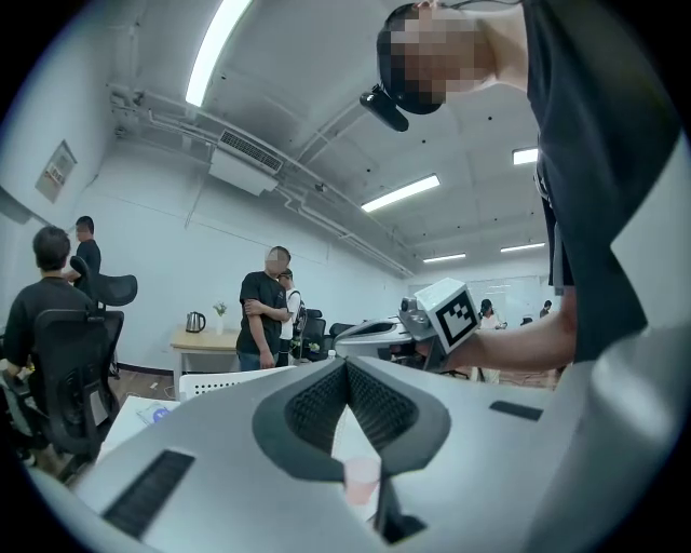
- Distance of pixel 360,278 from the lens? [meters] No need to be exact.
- The camera is 4.47 m from pixel 360,278.
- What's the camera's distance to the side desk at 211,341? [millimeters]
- It's roughly 1229 mm from the lens.
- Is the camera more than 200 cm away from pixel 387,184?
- Yes.
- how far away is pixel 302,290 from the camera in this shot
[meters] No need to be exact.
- Close to 3.18 m.
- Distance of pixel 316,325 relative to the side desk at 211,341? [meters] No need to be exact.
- About 2.01 m.
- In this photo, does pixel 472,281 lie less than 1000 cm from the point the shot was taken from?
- Yes.
